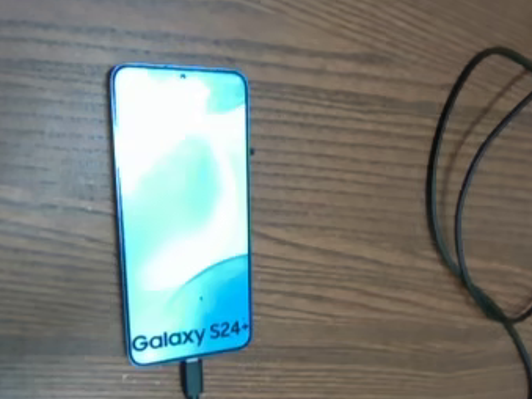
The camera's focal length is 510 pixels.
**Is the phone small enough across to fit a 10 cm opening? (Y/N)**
Y

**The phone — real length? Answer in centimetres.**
15.8 cm

